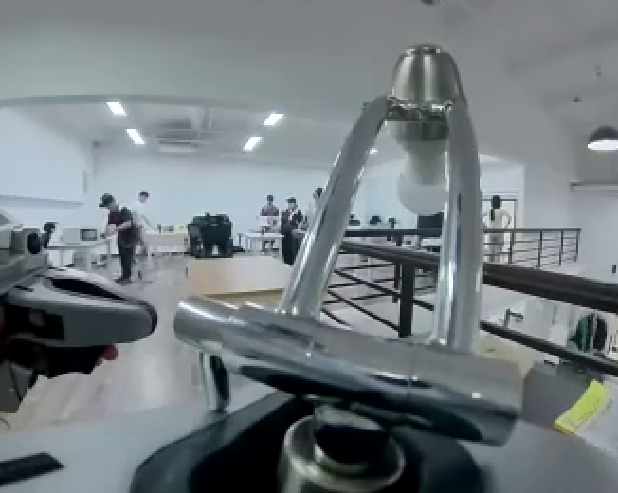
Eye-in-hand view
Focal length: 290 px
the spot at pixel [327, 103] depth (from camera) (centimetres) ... 266.6
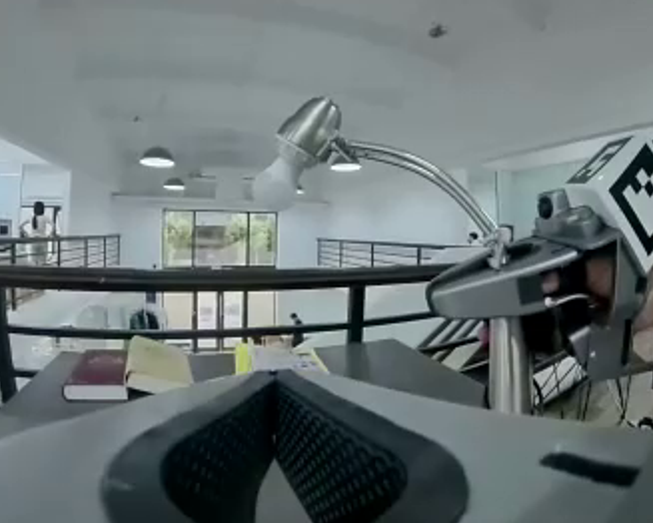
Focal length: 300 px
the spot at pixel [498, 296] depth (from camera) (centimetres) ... 20.5
